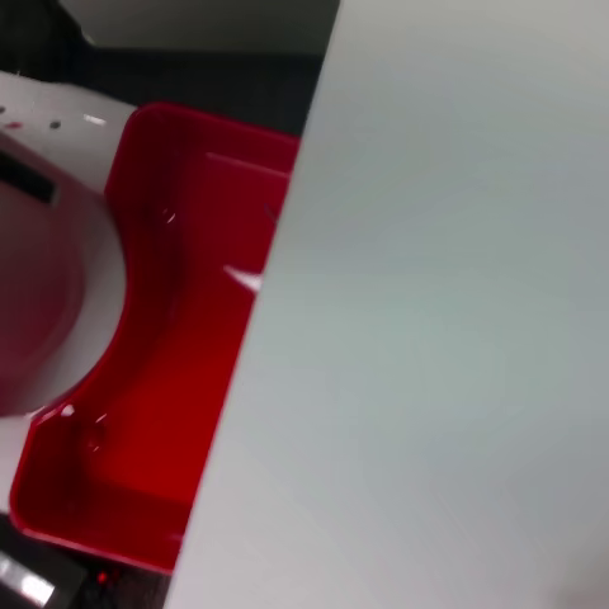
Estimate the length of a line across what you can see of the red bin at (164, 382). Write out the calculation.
Physical size ≈ 36.7 cm
Opposite edges: (85, 552), (216, 118)
Apparent size = √((216 − 85)² + (552 − 118)²) = 453 px
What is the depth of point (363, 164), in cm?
20.7
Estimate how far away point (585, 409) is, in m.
0.198
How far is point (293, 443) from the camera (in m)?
0.199
